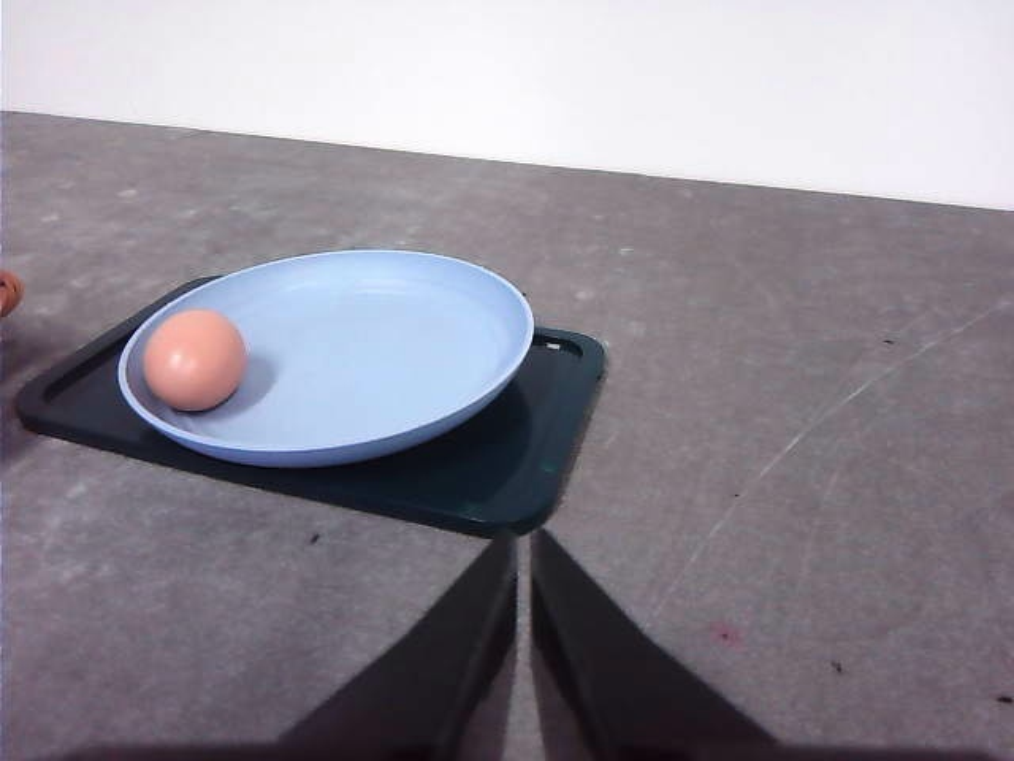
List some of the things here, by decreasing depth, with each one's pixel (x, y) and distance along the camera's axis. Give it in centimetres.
1. light blue plate: [357, 355]; 38.8 cm
2. orange ball: [195, 359]; 32.3 cm
3. black tray: [506, 466]; 32.1 cm

